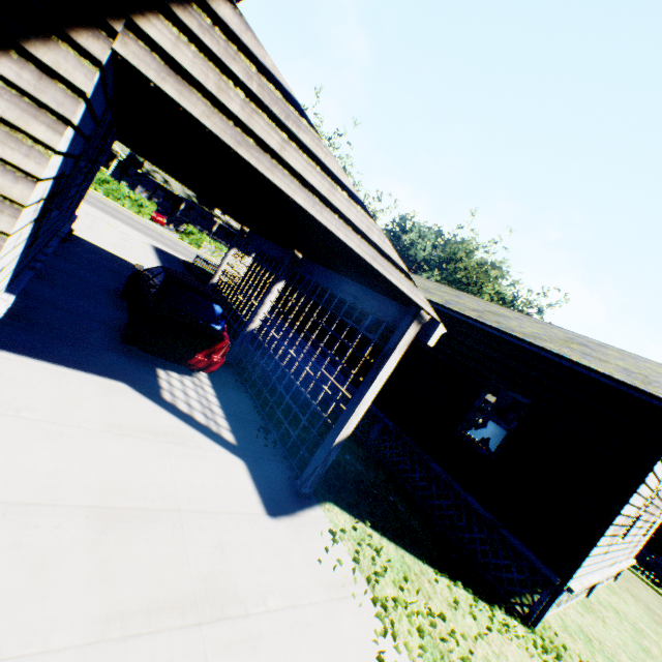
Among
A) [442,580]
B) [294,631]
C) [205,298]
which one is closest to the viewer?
[294,631]

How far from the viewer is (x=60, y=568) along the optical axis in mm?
2719

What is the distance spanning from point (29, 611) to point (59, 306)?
6059 millimetres

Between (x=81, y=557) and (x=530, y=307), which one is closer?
(x=81, y=557)

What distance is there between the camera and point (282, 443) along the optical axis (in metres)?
6.88

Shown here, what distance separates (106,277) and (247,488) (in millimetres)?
8578

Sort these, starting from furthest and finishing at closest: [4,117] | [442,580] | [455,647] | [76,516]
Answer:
[442,580]
[455,647]
[76,516]
[4,117]

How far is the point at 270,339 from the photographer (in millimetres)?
15844

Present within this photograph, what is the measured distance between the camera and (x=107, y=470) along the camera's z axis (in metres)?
3.84

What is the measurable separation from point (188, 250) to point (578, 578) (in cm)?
3317

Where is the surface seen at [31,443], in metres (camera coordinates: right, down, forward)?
(-3.25, 1.22, 3.60)

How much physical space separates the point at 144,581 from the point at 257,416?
4442 millimetres

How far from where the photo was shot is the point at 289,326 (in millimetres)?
15258

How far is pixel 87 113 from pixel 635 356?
13.6 meters

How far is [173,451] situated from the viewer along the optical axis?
4777 millimetres

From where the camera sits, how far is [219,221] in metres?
48.3

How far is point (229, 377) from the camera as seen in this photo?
28.1ft

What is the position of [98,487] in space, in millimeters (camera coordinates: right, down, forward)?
(-2509, 1693, 3576)

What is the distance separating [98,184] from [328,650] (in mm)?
38265

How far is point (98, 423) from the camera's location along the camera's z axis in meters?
4.43

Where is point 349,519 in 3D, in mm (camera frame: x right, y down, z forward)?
(317, 3310, 5805)

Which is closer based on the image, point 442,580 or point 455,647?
point 455,647

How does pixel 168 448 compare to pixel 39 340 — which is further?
pixel 39 340
